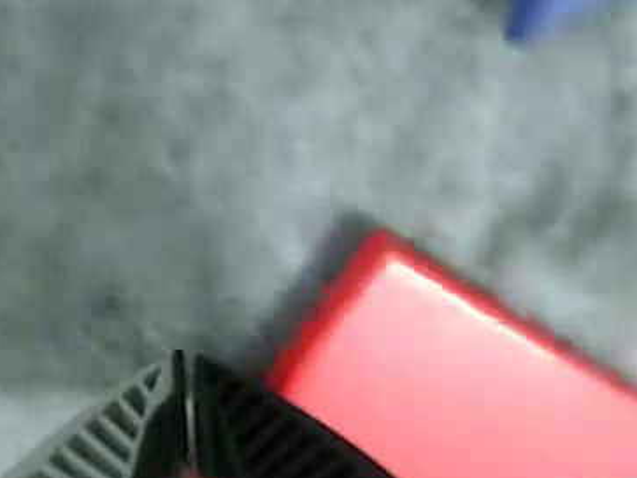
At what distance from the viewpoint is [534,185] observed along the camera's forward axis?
0.387ft

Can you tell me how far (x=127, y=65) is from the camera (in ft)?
0.33

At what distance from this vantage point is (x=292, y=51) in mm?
104

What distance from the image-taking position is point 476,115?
0.11 m

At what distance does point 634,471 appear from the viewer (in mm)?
138

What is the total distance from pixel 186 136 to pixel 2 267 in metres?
0.03

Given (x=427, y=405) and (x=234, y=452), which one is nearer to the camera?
(x=234, y=452)

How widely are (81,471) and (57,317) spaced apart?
1.07 inches

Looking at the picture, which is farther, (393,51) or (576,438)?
(576,438)

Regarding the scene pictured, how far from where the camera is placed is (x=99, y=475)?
0.310ft

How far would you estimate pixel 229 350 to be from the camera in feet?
0.40

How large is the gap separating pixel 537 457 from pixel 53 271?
8.4 cm

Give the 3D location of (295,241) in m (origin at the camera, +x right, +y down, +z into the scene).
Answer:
(-0.003, 0.000, 0.115)

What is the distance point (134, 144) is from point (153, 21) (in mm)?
16

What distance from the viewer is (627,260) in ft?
0.41

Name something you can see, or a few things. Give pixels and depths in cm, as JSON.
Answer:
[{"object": "red triangle", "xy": [467, 406], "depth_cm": 12.8}]

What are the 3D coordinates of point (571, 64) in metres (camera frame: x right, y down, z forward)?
(0.034, -0.024, 0.112)
